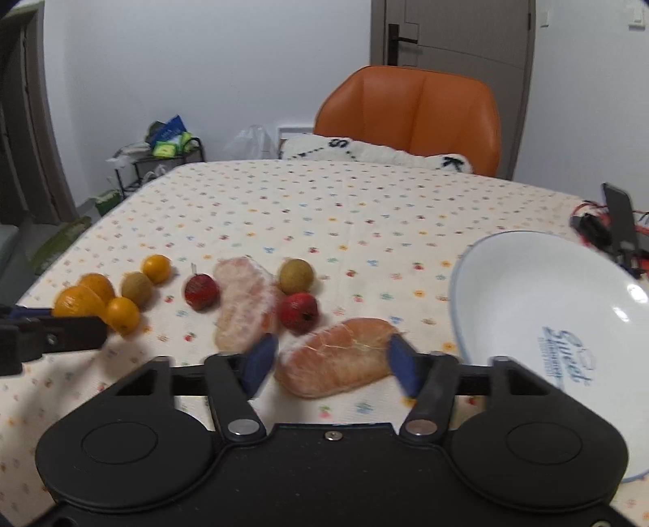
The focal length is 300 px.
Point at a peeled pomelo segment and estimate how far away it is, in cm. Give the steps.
Location: (343, 357)
Edge pixels: (327, 328), (348, 390)
Size in pixels = √((348 − 327)² + (390 − 328)²) = 65 px
Physical size ≈ 3.5 cm
Distance from the camera = focal length × physical size ÷ size in pixels = 300 × 3.5 ÷ 65 = 16.2 cm
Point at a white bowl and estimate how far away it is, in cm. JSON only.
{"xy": [523, 290], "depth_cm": 19.8}
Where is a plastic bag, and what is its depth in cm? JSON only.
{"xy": [253, 143], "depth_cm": 139.1}
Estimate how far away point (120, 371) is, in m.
0.15
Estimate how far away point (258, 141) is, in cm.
139.3
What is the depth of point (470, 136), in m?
0.58
